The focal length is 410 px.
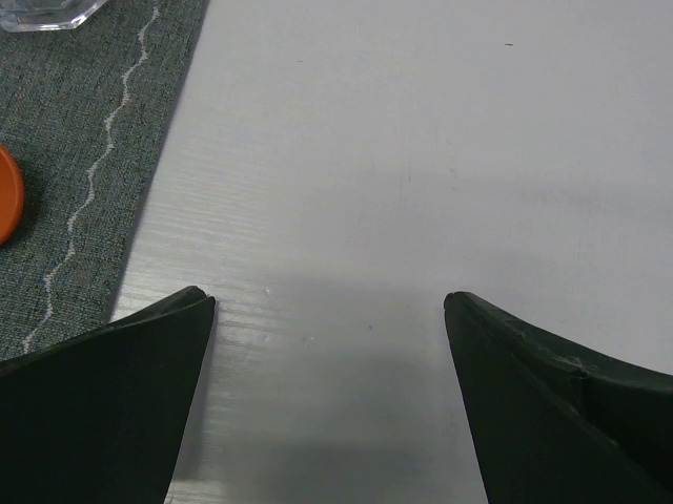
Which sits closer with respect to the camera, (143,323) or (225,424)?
(143,323)

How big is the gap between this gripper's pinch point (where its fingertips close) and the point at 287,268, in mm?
22

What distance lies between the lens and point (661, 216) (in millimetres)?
191

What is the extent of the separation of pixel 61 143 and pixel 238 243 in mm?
81

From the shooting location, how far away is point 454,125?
0.623ft

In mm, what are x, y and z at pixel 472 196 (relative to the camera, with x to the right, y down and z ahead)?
(61, -23, 180)

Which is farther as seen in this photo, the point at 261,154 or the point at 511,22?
the point at 511,22

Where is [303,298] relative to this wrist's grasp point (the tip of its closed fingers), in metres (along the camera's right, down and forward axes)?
(-0.009, 0.000, 0.009)

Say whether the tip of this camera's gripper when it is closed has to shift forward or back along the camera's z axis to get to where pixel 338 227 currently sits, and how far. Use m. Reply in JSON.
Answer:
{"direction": "forward", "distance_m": 0.019}

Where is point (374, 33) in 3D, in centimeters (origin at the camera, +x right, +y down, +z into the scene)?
(2.0, -10.5, 19.9)

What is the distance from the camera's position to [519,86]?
0.661 ft

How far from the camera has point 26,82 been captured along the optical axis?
0.167m

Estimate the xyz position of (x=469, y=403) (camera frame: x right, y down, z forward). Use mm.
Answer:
(42, 48, 126)

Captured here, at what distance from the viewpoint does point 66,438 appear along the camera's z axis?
0.230 ft

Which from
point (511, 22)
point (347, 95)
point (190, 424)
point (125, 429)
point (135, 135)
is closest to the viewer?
point (125, 429)

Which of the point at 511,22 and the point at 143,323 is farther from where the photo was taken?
the point at 511,22

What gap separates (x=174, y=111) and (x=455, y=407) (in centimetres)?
16.4

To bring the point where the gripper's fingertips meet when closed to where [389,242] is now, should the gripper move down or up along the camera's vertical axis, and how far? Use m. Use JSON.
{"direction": "up", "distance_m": 0.021}

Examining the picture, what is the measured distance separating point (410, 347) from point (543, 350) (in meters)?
0.072

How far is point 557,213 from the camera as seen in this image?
18.4cm

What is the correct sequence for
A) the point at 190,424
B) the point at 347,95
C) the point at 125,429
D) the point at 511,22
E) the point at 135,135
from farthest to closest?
the point at 511,22 → the point at 347,95 → the point at 135,135 → the point at 190,424 → the point at 125,429

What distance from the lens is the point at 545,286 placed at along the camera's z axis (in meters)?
0.173

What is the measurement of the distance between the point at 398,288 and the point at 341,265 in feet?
0.080

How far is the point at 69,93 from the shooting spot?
167mm

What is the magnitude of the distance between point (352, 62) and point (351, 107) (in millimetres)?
25

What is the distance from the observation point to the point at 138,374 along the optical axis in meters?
0.095

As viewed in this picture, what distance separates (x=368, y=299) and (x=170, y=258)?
77 mm
